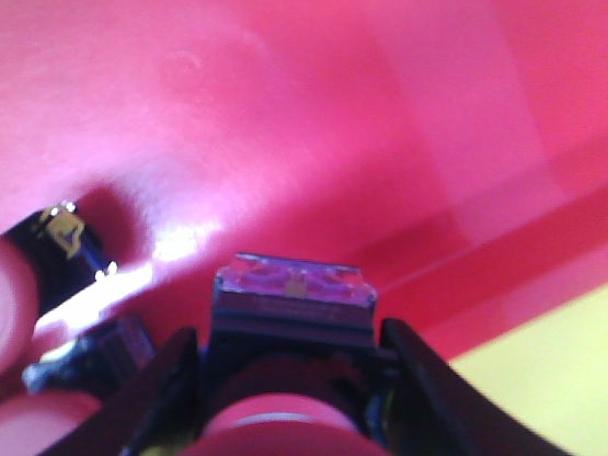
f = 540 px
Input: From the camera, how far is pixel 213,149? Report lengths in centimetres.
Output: about 20.5 cm
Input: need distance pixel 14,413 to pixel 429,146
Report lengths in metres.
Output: about 0.166 m
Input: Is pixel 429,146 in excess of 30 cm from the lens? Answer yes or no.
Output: no
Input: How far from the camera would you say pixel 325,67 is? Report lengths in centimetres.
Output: about 20.8 cm
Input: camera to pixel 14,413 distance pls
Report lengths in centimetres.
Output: about 13.1 cm
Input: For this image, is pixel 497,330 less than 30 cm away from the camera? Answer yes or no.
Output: yes
